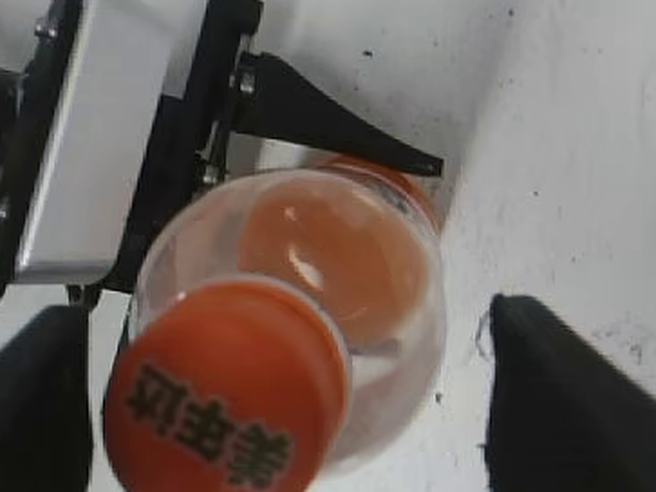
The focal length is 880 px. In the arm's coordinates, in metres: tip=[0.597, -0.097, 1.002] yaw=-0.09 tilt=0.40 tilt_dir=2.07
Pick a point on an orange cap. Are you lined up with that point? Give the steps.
Orange cap: at (224, 406)
Where the gripper would land: (289, 374)
Gap right in the image ≈ -0.006 m
Gap up in the image ≈ -0.002 m
Image right, in the arm's axes = (cos(yaw), sin(yaw)) = (cos(-0.09), sin(-0.09)) = (0.996, -0.090)
Image up, in the arm's axes = (-sin(yaw), cos(yaw)) = (0.090, 0.996)
Move = gap right * image right + gap up * image up = -0.006 * (0.996, -0.090) + (-0.002) * (0.090, 0.996) = (-0.006, -0.001) m
Goal = tip + move = (0.597, -0.097) + (-0.006, -0.001) = (0.591, -0.098) m
Distance to move = sqrt((-0.006)^2 + (-0.001)^2) = 0.006 m
Lined up (within 0.02 m)? 0.006 < 0.02, so yes
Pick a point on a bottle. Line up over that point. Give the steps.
Bottle: at (288, 328)
Where the gripper would land: (289, 374)
Gap right in the image ≈ 0.000 m
Gap up in the image ≈ 0.007 m
Image right, in the arm's axes = (cos(yaw), sin(yaw)) = (cos(-0.09), sin(-0.09)) = (0.996, -0.090)
Image up, in the arm's axes = (-sin(yaw), cos(yaw)) = (0.090, 0.996)
Move = gap right * image right + gap up * image up = 0.000 * (0.996, -0.090) + 0.007 * (0.090, 0.996) = (0.001, 0.007) m
Goal = tip + move = (0.597, -0.097) + (0.001, 0.007) = (0.598, -0.090) m
Distance to move = sqrt(0.001^2 + 0.007^2) = 0.007 m
Already lined up (within 0.02 m)? 0.007 < 0.02, so yes
